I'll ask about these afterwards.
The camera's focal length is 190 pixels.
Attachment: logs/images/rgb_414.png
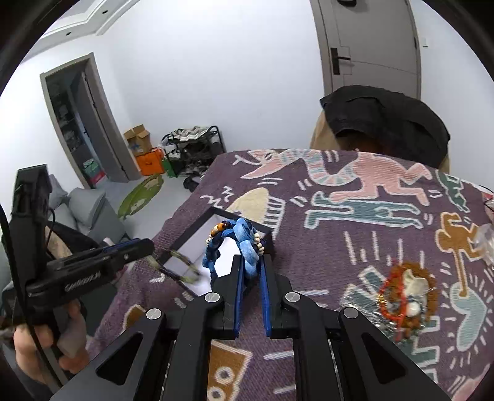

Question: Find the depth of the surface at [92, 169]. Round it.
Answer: About 2.45 metres.

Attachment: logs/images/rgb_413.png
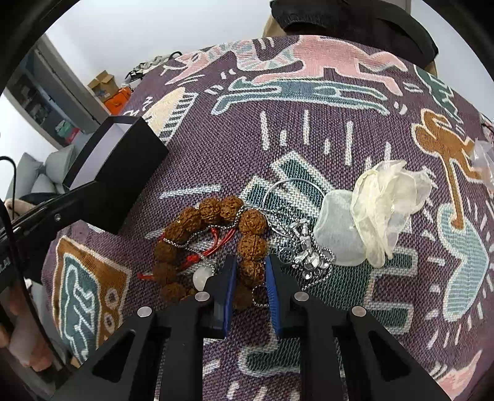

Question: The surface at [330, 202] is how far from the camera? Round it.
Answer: About 0.13 metres.

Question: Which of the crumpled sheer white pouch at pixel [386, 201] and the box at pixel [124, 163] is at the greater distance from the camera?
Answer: The box.

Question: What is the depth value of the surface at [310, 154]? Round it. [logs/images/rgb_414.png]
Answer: About 0.41 metres.

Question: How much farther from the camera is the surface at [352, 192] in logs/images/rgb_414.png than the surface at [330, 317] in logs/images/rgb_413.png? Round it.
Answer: 0.26 metres.

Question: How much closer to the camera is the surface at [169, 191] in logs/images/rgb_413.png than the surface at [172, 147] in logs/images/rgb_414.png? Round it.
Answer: 1.73 metres.

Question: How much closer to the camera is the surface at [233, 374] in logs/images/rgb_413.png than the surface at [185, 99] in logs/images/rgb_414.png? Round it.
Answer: 1.50 metres.

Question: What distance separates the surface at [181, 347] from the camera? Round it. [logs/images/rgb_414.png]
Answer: About 0.05 metres.

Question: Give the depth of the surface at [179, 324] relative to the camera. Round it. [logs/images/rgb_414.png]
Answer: About 0.06 metres.

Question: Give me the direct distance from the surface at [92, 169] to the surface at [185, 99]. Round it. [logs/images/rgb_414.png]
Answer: About 2.35 metres.

